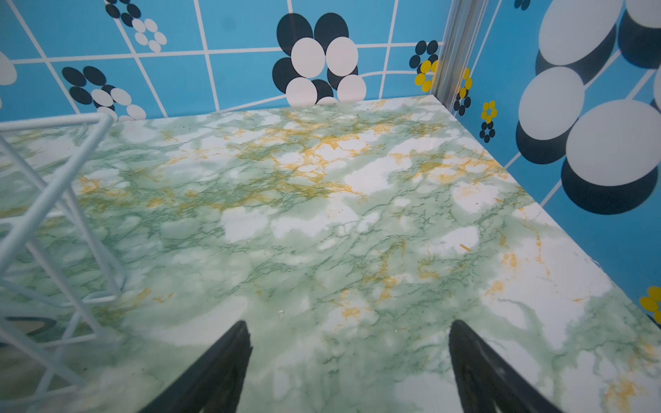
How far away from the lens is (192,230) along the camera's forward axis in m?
0.218

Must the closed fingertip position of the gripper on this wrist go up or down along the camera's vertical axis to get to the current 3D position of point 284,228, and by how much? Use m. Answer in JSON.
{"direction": "up", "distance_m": 0.026}

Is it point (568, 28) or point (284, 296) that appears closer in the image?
point (284, 296)

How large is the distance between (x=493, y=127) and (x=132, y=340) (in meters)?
0.477

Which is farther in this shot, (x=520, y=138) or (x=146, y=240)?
(x=520, y=138)

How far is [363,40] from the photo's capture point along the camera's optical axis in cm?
38.0

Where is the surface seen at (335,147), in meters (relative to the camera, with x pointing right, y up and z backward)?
(-0.019, 0.066, -0.308)

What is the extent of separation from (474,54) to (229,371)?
0.487 metres

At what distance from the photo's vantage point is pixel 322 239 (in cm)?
21.3

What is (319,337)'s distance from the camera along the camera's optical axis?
0.161 metres

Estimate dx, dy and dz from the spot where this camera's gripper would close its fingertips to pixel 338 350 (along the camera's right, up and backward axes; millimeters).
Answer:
(-6, -45, -62)

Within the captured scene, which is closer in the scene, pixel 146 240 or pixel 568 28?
pixel 146 240

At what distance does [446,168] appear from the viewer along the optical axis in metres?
0.284

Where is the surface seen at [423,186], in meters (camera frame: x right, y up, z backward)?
(0.084, 0.015, -0.263)

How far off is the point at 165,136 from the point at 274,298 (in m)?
0.288

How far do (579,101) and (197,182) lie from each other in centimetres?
43.3

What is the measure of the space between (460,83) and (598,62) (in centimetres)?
20.7

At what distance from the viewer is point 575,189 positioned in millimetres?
264

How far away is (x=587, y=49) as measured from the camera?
0.789 feet

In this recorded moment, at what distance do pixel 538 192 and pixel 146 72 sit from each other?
1.918ft

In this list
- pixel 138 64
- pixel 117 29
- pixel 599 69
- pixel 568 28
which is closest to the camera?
pixel 599 69

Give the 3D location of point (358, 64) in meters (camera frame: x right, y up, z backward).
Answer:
(0.015, 0.223, -0.402)

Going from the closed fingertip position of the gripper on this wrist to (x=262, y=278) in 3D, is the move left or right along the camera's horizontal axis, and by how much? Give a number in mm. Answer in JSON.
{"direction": "left", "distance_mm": 70}

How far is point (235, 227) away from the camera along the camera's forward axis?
0.726 ft

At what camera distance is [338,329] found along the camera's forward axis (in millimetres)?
165

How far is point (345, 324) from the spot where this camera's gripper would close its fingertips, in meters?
0.080

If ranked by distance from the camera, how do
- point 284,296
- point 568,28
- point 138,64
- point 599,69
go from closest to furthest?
point 284,296, point 599,69, point 568,28, point 138,64
